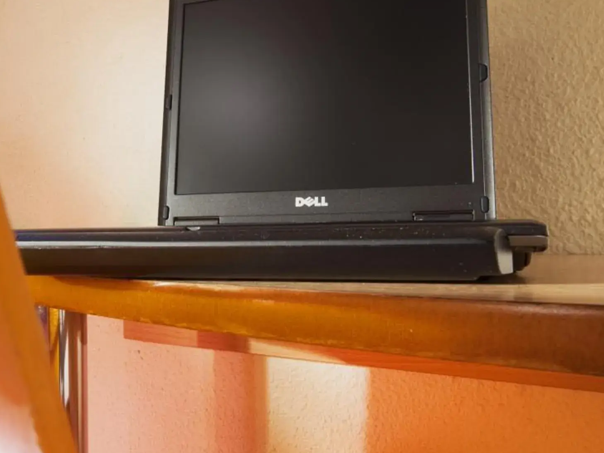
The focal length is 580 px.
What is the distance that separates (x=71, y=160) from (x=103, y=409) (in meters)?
0.47

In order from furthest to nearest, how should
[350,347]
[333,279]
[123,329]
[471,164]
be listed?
[123,329]
[471,164]
[333,279]
[350,347]

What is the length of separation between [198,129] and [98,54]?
0.47m

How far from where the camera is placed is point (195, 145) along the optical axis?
0.73 metres

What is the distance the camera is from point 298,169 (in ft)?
2.21

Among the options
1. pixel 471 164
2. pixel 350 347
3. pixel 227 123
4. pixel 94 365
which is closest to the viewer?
pixel 350 347

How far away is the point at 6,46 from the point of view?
1.20 m

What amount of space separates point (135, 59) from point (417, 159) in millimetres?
622

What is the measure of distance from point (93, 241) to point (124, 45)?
780 millimetres

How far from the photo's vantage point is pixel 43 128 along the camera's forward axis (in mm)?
1128

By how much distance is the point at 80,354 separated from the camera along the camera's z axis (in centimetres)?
55

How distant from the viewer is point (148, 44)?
3.35 feet

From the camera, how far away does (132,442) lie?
994 millimetres

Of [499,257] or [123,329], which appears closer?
[499,257]

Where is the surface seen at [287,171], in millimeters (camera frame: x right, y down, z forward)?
(-20, -62, 677)

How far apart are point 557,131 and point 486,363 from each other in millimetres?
572

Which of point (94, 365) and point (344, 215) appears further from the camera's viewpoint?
point (94, 365)

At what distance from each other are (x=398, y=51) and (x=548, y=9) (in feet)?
0.69

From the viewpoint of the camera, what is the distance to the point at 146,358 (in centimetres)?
99

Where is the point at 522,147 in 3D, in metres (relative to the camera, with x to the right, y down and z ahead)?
(0.25, -0.09, 0.75)

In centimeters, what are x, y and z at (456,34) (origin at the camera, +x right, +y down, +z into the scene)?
(15, -20, 64)

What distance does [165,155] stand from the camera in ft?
2.40

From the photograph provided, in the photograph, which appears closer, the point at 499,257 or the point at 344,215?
the point at 499,257
